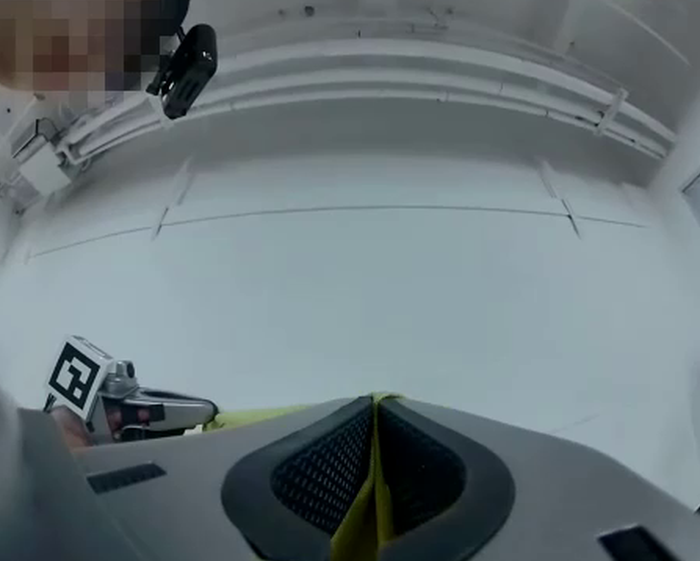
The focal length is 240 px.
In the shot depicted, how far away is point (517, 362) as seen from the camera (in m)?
0.74

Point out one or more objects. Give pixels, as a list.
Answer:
- tablecloth (351, 544)

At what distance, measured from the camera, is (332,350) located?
84.8cm

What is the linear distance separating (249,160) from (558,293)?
6.272 feet

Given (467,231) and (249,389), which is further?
(467,231)

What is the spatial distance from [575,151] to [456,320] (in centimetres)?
193.4

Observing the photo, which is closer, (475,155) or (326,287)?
(326,287)

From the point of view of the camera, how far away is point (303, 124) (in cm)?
155.8

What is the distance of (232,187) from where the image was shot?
1334 mm

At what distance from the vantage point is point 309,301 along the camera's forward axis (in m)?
0.94

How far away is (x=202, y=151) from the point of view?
5.121ft

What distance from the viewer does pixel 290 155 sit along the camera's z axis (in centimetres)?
139.9

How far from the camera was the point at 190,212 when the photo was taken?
4.030ft

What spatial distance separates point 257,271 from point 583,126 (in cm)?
208.0

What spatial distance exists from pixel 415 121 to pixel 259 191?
120.0cm

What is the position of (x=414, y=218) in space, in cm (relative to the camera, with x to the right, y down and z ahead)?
(29.7, -29.3, 106.0)

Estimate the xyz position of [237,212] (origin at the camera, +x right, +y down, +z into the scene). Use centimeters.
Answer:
(-59.5, -35.1, 118.1)

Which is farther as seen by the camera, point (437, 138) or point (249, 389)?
point (437, 138)
